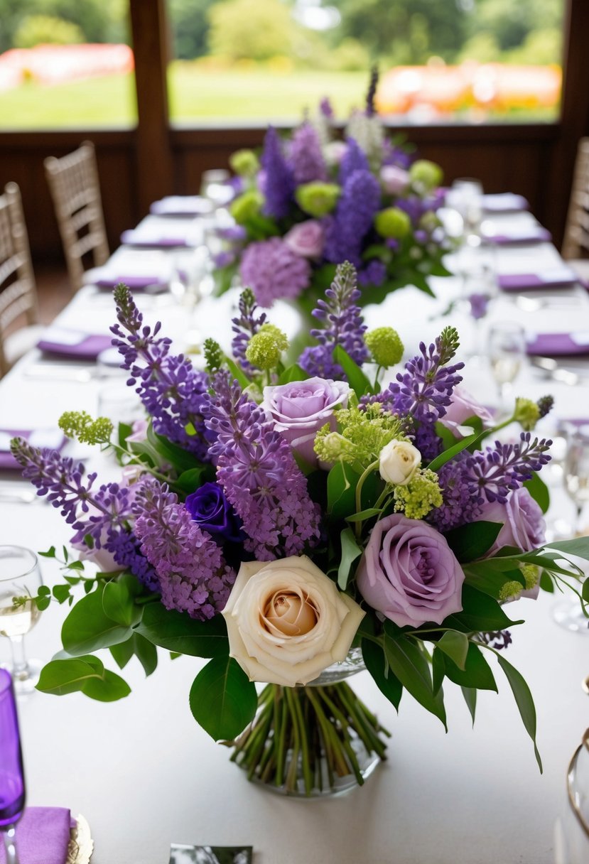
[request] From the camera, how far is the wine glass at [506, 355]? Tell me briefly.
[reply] Estimated at 2.35 m.
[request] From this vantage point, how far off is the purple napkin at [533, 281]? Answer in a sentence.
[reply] The camera is 3.00 m from the purple napkin at [533, 281].
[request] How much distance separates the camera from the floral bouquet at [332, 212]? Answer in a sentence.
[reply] It's about 2.48 m away.
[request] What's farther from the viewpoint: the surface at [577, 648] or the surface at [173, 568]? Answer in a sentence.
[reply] The surface at [577, 648], it's more distant.
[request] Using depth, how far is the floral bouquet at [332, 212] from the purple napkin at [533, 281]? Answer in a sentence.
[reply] They're about 0.68 m apart.
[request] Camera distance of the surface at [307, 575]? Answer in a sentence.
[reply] It's about 1.50 m away.
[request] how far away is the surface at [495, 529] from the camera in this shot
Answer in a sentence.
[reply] That's 1.54 m.
